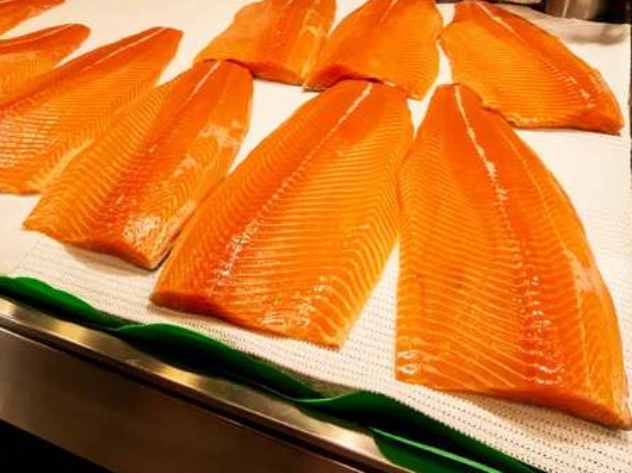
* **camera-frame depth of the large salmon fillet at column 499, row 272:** 82.2 centimetres.
